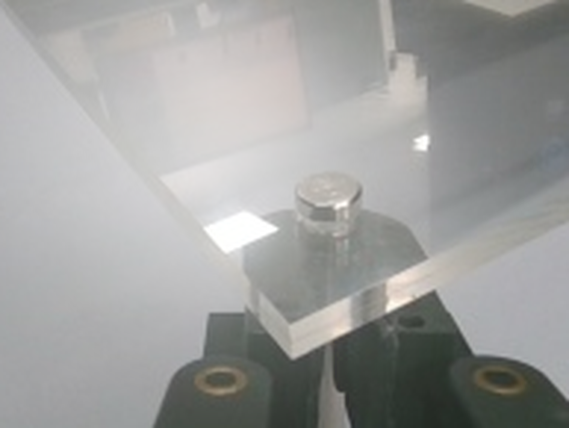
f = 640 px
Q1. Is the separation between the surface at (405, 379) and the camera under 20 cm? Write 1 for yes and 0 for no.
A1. 1

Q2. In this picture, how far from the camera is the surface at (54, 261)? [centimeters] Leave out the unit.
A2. 15.0

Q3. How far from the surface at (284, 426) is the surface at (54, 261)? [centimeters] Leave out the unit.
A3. 9.0

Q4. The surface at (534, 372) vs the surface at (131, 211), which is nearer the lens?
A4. surface at (534, 372)

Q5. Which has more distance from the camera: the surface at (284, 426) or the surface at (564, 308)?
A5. surface at (564, 308)

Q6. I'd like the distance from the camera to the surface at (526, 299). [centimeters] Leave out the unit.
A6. 15.3

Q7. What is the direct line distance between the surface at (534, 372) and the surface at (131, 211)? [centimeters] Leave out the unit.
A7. 11.4

